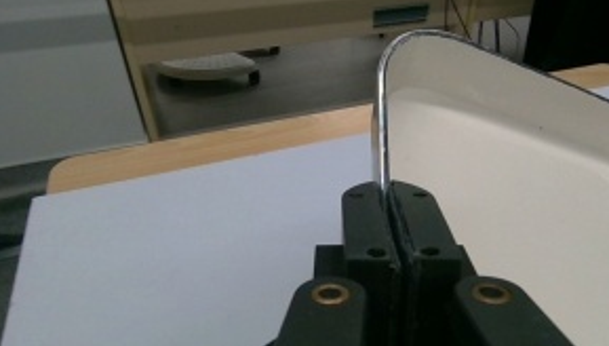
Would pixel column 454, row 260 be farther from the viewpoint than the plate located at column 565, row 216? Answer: No
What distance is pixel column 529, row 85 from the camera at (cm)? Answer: Roughly 21.3 cm
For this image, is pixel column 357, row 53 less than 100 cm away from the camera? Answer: No
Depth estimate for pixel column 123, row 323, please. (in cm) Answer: Roughly 30.7 cm
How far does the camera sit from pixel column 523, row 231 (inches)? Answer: Roughly 7.4 in
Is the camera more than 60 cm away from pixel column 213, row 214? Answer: No
